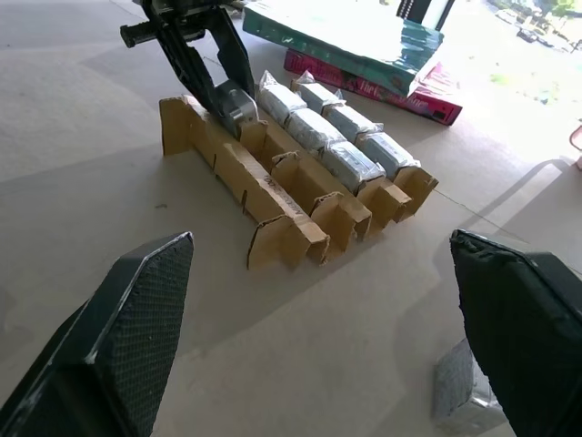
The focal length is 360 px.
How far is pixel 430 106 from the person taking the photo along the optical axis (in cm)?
44.9

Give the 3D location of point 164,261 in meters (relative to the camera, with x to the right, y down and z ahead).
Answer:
(-0.028, 0.010, 0.081)

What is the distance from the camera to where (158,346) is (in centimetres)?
7.6

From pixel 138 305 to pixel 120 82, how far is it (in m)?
0.363

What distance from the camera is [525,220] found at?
35.3cm

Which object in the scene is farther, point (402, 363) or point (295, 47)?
point (295, 47)

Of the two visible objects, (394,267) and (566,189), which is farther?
(566,189)

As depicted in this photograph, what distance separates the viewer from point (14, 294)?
0.199m

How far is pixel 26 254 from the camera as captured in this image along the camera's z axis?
217mm

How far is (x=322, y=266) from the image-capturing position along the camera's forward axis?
259 mm

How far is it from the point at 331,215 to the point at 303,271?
4.5 centimetres

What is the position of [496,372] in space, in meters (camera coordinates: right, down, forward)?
(0.045, 0.033, 0.077)

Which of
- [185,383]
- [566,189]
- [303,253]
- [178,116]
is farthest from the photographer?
[566,189]

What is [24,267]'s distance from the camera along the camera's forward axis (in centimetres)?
21.1

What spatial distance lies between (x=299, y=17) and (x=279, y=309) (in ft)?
1.280

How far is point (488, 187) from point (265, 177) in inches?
10.27

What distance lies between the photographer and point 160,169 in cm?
29.2

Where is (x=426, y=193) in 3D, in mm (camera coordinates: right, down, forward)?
(119, -21, 305)

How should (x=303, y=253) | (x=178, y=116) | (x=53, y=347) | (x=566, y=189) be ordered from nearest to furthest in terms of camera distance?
(x=53, y=347), (x=303, y=253), (x=178, y=116), (x=566, y=189)

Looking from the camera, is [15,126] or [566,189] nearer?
[15,126]

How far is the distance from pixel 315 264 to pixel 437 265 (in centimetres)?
10.3

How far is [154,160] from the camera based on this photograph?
0.298m

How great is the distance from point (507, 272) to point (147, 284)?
7.4 cm
